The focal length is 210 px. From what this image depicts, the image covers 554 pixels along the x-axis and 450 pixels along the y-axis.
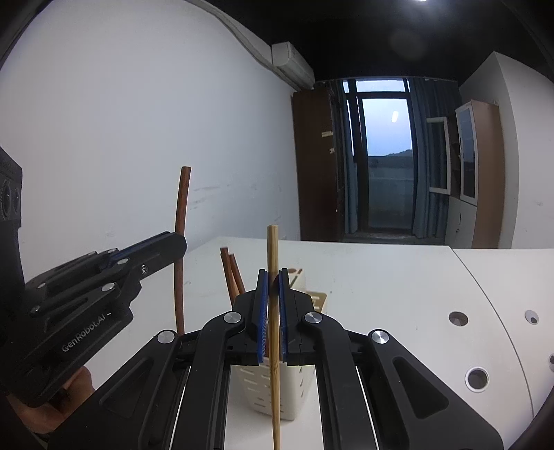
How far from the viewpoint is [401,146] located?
236.9 centimetres

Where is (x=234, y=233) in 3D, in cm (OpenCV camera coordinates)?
(-26.4, 3.3, 128.4)

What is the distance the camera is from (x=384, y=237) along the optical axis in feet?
8.691

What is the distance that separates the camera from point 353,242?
2622 mm

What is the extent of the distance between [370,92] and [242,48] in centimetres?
199.5

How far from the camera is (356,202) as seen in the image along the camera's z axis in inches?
111.65

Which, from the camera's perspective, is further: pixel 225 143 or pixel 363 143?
pixel 363 143

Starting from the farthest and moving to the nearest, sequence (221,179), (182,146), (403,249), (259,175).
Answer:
(259,175) → (221,179) → (182,146) → (403,249)

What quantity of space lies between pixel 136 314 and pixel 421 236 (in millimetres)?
2988

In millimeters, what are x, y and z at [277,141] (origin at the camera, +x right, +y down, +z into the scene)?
(-4, -754, 1749)

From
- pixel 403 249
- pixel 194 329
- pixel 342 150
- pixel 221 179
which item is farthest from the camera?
pixel 342 150

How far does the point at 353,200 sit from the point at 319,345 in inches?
115.75

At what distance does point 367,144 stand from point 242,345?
3049 mm

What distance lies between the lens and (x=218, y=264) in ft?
2.455

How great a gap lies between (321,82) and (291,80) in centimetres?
76.6

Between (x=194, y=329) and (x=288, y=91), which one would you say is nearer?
(x=194, y=329)

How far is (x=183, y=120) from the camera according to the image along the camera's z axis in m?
0.857

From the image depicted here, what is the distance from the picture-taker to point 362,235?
2772mm

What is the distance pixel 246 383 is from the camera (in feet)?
0.652

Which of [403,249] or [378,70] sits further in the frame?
[378,70]

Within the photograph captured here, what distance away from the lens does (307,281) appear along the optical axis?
58.6 cm

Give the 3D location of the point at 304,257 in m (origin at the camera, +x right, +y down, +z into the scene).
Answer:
(0.093, 0.105, 0.746)

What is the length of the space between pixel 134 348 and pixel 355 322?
1.571 ft
